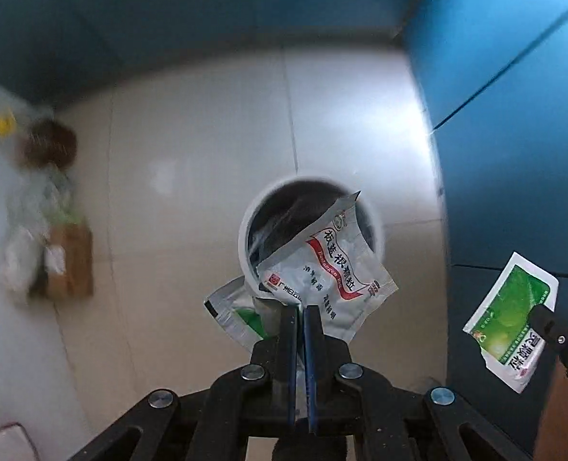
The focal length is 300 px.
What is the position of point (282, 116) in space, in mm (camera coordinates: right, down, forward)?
(-6, -321, 780)

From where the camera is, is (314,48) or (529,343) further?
(314,48)

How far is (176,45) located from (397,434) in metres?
0.909

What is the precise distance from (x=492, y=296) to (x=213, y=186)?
71.7cm

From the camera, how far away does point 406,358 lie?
725mm

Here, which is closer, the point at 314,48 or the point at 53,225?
the point at 53,225

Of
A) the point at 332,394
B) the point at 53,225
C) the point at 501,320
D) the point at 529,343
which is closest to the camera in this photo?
the point at 332,394

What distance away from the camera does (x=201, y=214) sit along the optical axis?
77.1 cm

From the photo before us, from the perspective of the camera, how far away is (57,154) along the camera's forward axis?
712mm

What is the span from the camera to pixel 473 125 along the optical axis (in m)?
0.452

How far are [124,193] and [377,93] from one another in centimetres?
81.6

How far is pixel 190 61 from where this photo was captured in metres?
0.769

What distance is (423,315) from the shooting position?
73.1 centimetres

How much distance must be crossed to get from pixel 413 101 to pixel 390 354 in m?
0.755

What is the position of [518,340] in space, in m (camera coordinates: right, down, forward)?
(0.161, 0.075, 0.141)

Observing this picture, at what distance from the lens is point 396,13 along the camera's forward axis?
589mm

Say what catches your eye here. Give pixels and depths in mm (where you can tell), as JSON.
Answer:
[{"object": "pale tiled floor", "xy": [180, 160], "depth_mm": 784}, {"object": "silver packet", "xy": [333, 275], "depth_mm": 165}, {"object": "white bin", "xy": [247, 218]}, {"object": "cardboard box", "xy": [72, 263], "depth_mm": 678}]

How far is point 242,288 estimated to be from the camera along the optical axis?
0.564ft
